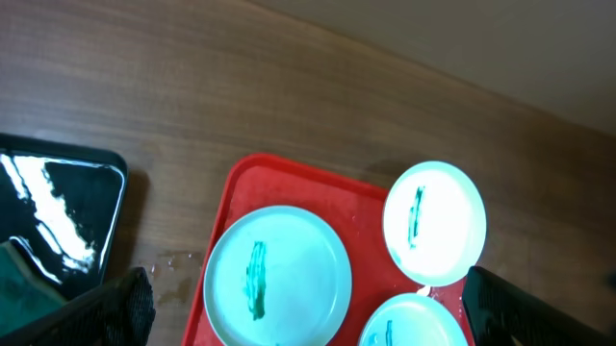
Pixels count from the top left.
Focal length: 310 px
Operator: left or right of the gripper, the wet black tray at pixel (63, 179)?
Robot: left
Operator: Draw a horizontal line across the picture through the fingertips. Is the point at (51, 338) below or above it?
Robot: below
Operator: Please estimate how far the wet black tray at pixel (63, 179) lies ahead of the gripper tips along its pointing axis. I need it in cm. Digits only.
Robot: 23.2
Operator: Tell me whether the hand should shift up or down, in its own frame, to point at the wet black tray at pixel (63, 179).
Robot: down
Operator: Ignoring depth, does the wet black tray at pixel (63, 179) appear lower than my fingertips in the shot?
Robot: no
